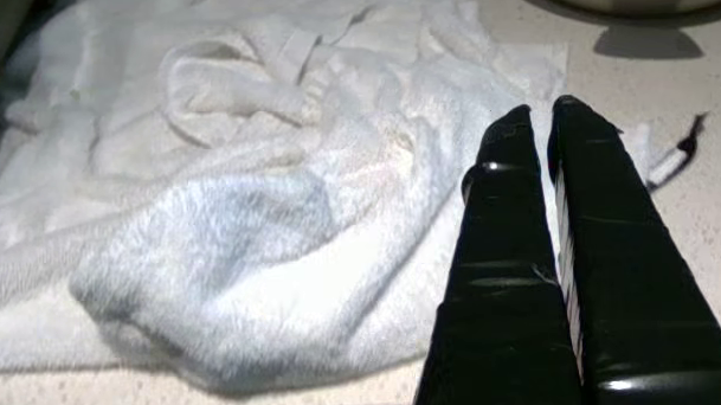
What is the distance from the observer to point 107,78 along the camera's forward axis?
52.7cm

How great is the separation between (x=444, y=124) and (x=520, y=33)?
151mm

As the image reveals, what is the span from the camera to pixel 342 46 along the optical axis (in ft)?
1.724

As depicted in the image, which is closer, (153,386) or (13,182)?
(153,386)

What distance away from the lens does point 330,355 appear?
0.346m

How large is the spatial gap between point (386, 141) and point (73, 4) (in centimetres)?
30.6

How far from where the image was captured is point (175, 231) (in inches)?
13.14

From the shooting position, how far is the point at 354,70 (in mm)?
484

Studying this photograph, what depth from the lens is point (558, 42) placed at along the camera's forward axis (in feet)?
1.710

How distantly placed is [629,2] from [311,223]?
0.300 meters

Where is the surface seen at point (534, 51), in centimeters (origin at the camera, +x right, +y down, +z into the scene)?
(12.1, -10.4, 51.1)

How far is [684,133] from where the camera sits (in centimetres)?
44.4

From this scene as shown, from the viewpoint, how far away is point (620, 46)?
1.670 ft

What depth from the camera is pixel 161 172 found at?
460mm

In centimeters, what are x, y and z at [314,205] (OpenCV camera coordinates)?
(-1.9, 0.1, 35.7)

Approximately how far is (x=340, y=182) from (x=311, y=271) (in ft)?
0.180

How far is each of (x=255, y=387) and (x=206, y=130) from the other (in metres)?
0.176

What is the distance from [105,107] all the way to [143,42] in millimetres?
66

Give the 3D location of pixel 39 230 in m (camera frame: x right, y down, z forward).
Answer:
(-0.165, 0.014, 0.441)

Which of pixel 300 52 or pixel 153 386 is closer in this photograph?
pixel 153 386
